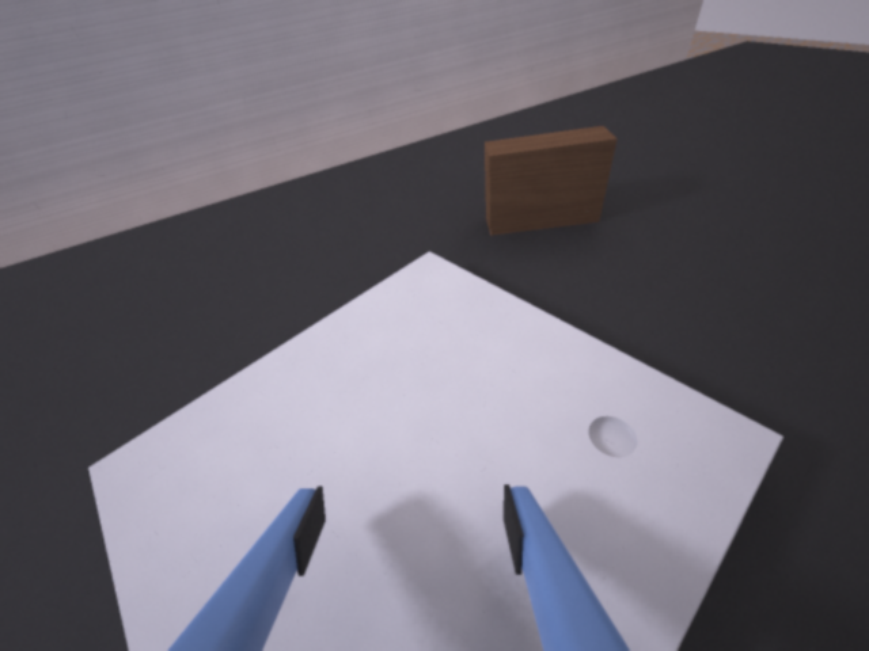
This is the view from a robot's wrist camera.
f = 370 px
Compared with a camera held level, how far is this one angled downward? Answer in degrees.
~45°
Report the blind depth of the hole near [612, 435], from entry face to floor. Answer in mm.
~4 mm
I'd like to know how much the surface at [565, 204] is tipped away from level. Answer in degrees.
~90°
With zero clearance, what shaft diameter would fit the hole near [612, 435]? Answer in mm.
~19 mm
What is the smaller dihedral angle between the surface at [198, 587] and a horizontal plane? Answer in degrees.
~0°
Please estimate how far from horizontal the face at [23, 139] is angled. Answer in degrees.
~90°
